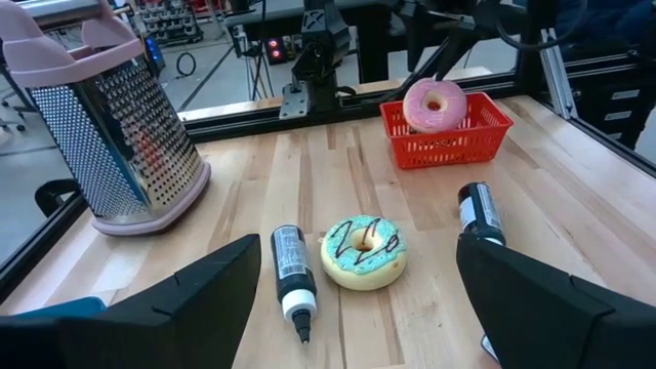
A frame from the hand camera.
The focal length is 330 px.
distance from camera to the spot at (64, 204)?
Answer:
It's roughly 46.6 cm from the lens.
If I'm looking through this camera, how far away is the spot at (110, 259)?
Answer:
That's 38.5 cm.
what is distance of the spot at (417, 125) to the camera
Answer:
Around 42.2 cm.
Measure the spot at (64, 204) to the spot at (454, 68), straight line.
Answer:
Looks like 81.1 cm.
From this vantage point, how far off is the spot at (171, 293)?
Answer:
I'd say 6.5 cm.
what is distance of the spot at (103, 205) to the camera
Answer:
I'd estimate 38.9 cm.
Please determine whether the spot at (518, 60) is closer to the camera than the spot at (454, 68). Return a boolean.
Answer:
True
